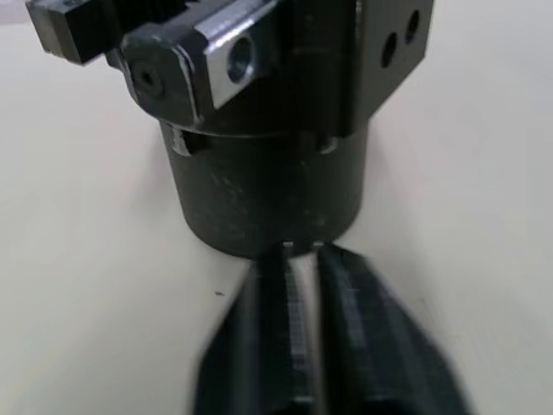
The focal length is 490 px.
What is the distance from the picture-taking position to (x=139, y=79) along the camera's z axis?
0.07m

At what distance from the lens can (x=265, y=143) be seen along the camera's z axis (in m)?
0.09

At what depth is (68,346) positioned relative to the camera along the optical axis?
0.10 metres

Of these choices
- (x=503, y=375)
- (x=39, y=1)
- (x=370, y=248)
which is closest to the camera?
(x=39, y=1)

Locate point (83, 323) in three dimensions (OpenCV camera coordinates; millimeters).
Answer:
(-43, 25, 107)

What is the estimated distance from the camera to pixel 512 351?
94 millimetres

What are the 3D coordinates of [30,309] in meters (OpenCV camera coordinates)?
(-0.057, 0.023, 0.111)

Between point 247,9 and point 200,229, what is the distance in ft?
0.21

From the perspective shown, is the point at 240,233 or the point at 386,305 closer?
the point at 386,305

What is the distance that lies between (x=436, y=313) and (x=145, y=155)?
0.319 feet

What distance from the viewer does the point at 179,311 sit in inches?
4.28

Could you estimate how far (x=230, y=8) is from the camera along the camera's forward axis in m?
0.07

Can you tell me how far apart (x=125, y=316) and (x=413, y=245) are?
0.07 meters

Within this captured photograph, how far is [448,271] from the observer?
11.0 centimetres

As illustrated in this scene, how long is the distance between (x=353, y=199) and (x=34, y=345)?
3.09 inches

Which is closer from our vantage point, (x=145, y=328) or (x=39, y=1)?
(x=39, y=1)

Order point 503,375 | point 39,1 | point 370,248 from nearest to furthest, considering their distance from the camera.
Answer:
point 39,1 < point 503,375 < point 370,248

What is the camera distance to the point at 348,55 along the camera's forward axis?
0.226 ft

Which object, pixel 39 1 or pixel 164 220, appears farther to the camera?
pixel 164 220

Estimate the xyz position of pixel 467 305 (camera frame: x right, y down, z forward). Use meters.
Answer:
(0.040, 0.020, 0.103)

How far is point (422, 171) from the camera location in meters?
0.14

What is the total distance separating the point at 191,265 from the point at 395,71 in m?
0.07
